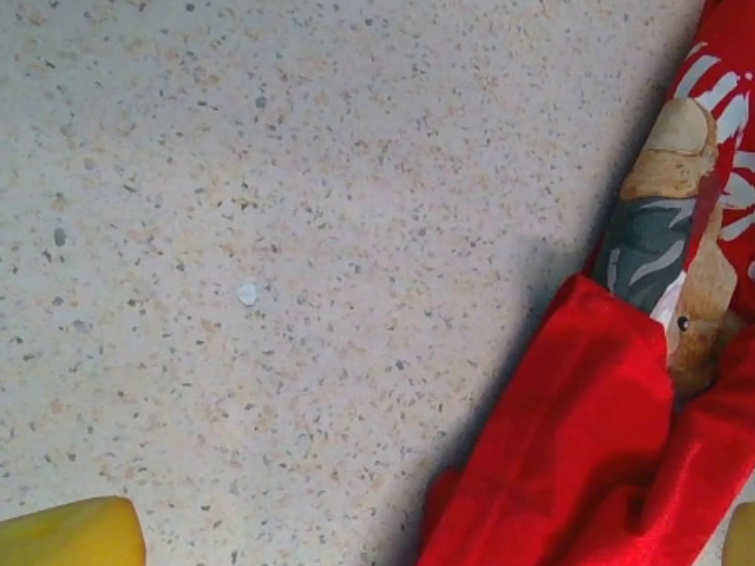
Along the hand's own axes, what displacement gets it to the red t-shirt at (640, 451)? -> 0.102 metres to the right, 0.138 metres down, 0.183 metres forward
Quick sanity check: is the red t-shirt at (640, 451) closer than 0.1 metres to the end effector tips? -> nope
